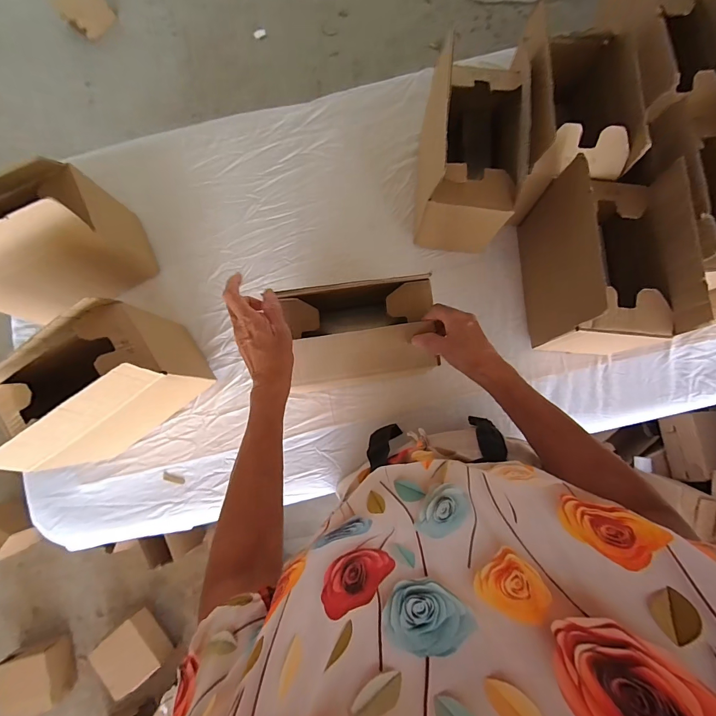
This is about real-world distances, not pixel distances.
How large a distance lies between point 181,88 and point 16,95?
737mm

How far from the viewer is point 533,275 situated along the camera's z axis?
0.611 meters

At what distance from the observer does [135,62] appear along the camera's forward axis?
1.613 metres

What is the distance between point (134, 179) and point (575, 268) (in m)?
0.826

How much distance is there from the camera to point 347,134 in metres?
0.713

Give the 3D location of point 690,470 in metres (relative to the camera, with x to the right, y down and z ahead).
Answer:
(0.961, 0.322, 0.995)

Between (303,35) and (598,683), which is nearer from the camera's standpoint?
(598,683)

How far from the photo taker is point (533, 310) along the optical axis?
62.6 cm

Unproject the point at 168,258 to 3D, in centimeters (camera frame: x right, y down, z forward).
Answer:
(-37.6, -19.9, 72.1)

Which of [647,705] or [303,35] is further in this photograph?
[303,35]

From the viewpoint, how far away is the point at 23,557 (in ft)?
4.435

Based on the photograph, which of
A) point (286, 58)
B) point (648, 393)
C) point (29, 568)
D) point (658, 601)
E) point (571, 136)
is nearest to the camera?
point (658, 601)

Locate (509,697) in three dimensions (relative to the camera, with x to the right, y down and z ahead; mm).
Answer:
(62, 136, 145)

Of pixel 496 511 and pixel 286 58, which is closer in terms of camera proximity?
pixel 496 511

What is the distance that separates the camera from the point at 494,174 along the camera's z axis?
51.4 cm

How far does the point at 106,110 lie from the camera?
160.0 centimetres

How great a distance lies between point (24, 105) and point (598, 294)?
2.372 m

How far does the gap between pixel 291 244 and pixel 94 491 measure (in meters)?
0.587

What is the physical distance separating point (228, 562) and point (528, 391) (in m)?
0.336

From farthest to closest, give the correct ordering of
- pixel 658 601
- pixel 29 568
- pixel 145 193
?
pixel 29 568 > pixel 145 193 > pixel 658 601

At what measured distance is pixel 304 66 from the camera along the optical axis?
1.564 meters

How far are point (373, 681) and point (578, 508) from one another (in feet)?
0.544

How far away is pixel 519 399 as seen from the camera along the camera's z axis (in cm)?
37.4
